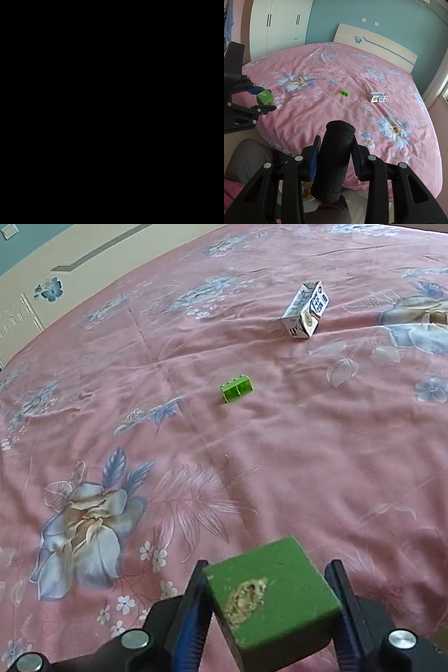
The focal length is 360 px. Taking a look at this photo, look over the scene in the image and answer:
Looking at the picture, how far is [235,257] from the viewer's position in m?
1.24

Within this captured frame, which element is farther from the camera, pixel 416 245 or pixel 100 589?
pixel 416 245

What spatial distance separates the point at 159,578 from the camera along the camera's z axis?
34.8 centimetres

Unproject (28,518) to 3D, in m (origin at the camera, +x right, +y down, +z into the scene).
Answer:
(-0.340, 0.112, 0.548)

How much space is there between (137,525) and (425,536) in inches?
12.21

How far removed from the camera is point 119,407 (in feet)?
2.17

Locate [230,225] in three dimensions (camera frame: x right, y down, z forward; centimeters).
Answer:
(-0.7, -131.1, 185.0)

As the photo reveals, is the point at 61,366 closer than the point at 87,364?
No

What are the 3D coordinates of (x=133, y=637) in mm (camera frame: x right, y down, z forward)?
(-23, 44, 77)

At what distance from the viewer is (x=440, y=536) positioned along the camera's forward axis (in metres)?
0.27

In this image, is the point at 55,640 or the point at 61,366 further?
the point at 61,366

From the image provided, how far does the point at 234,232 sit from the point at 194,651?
2.00 meters

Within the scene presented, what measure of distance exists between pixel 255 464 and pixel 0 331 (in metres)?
2.13

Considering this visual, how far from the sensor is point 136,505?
0.44 metres

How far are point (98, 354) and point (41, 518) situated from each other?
638 millimetres

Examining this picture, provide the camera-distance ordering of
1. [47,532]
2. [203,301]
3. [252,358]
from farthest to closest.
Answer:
[203,301] → [252,358] → [47,532]

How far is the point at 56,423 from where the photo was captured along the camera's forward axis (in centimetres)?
76.3

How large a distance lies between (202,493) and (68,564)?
0.677 feet

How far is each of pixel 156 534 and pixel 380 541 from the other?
233 mm

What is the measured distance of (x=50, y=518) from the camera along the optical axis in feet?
1.70

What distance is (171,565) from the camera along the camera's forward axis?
0.35 m

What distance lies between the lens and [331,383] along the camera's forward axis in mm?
458

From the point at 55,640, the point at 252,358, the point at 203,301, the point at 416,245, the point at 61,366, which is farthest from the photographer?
the point at 61,366
